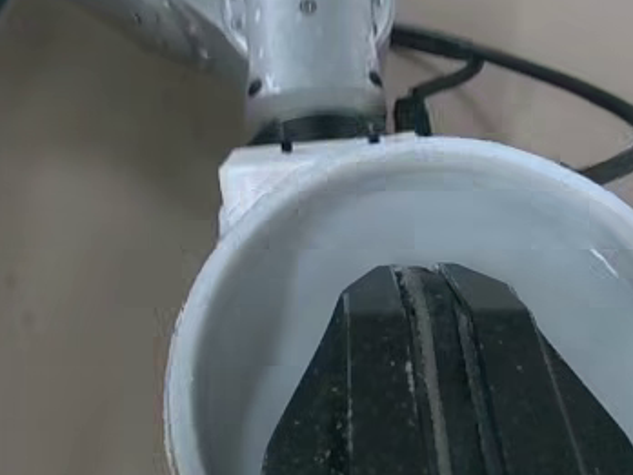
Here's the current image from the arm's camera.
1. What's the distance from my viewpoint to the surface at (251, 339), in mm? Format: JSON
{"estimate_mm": 95}
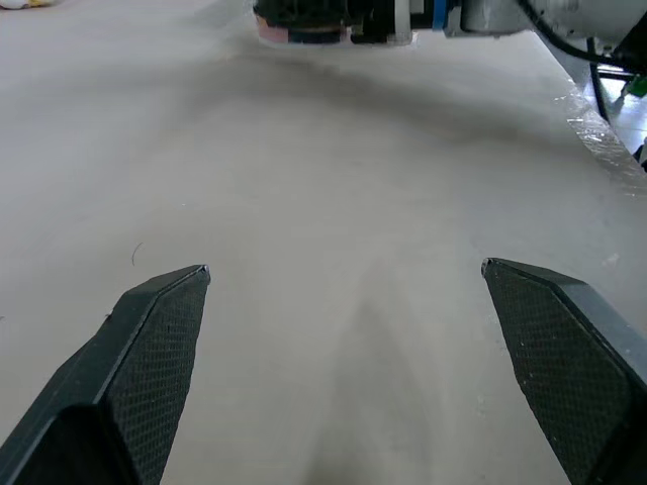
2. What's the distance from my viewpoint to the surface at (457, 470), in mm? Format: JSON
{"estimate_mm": 107}
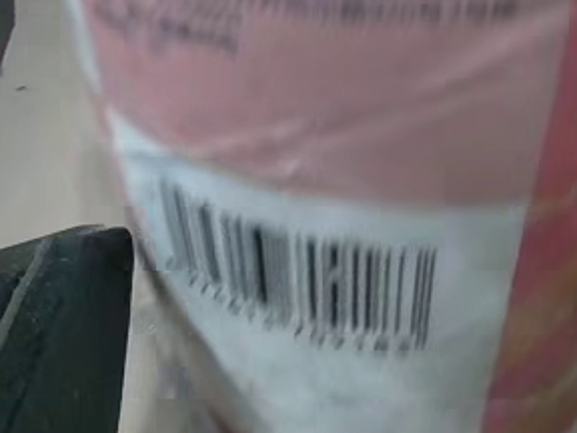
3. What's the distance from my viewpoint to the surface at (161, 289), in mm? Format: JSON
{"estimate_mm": 86}
